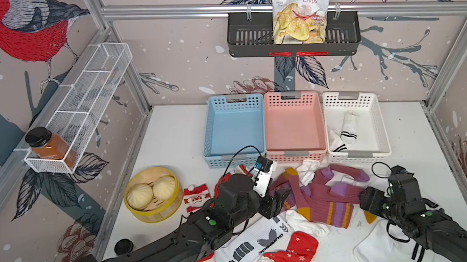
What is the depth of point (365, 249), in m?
0.85
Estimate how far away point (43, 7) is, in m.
0.75
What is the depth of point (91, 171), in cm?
92.9
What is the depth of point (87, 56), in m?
0.87
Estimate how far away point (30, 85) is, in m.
0.70
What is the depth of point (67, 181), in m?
0.82
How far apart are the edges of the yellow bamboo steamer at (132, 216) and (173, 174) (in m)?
0.17
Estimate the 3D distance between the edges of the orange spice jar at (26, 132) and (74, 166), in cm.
11.4
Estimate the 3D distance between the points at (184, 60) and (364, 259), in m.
0.90
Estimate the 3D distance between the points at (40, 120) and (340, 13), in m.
0.86
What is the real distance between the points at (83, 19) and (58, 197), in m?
0.52
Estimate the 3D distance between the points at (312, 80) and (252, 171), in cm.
63.7
